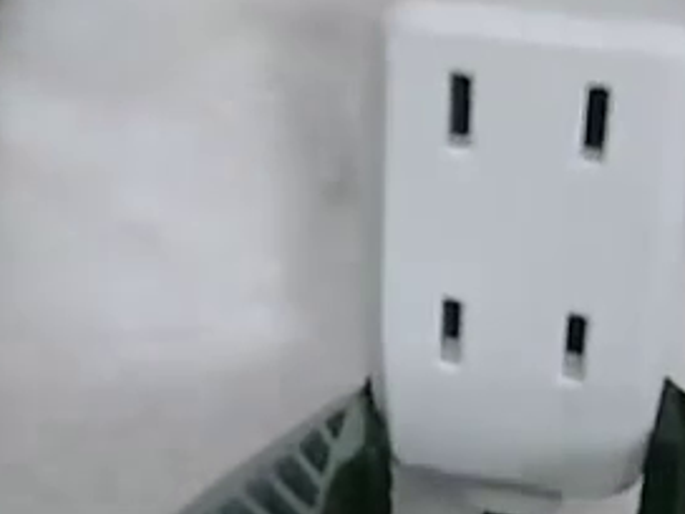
Q1. I'd like to know the width of the outlet block. Report lengths in inches.
A1. 1.1

